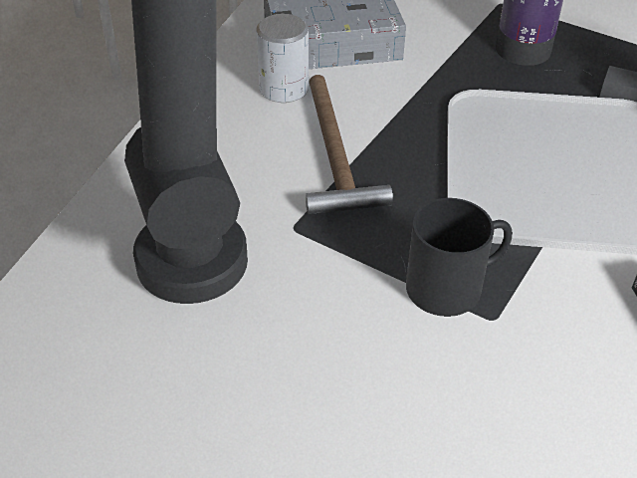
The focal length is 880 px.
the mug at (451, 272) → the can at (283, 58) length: 45 centimeters
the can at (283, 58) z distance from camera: 125 centimeters
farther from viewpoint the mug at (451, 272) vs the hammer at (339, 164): The hammer
